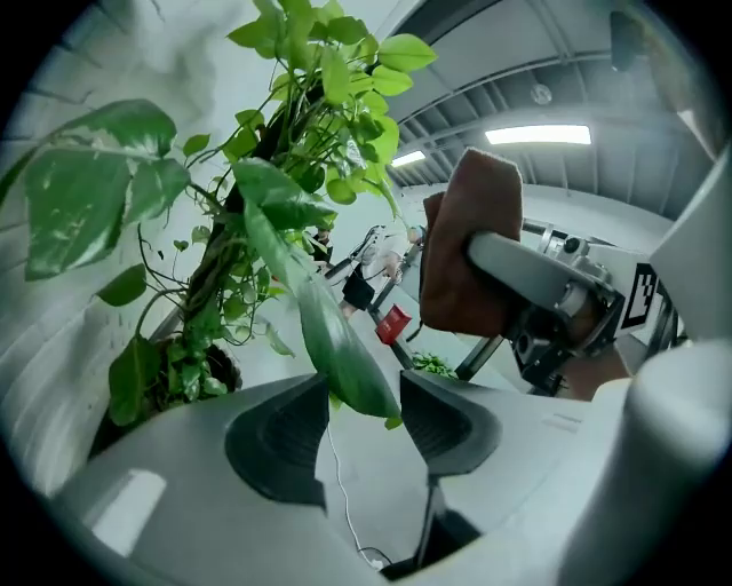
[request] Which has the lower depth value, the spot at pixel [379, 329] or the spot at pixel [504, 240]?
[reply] the spot at pixel [504, 240]
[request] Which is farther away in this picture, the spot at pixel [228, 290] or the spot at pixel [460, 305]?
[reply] the spot at pixel [228, 290]
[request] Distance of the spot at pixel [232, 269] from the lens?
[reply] approximately 0.363 metres
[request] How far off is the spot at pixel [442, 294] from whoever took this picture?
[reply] approximately 0.128 metres
